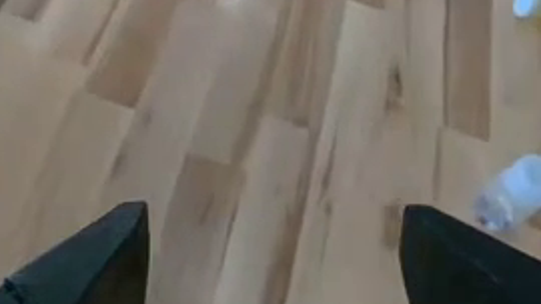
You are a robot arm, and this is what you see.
(1) Relative to the point at column 395, row 271, how far back does the point at column 495, row 139 sit? Roughly is fine.
Solution: Approximately 80 mm.
(2) Check whether the distance from the camera to the point at column 219, row 147 is below 940 mm. True or false?
Solution: True.
(3) Let me know the depth of the point at column 513, row 189. Roughly is fine.
Solution: Approximately 445 mm.
(4) Given 250 mm, is the point at column 153, row 47 nearer the camera than that? True or false?
Solution: False.
(5) Give the depth of the point at column 219, row 293 relative to the camera. Roughly is fine.
Solution: Approximately 404 mm.
(6) Less than 720 mm between the lens and the point at column 347, row 219? True or false?
Solution: True.
